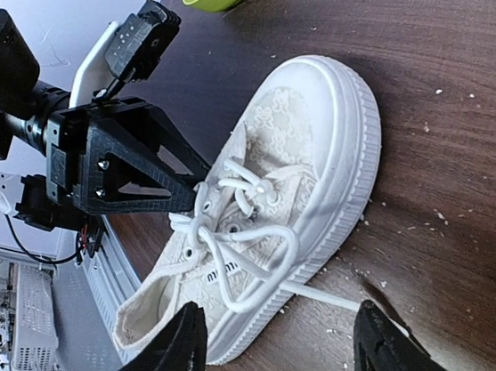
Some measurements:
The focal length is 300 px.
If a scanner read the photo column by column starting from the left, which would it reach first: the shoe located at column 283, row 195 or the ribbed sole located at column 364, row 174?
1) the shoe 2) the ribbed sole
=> 1
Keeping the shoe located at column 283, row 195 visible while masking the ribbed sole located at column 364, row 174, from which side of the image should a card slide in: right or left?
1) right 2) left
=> 1
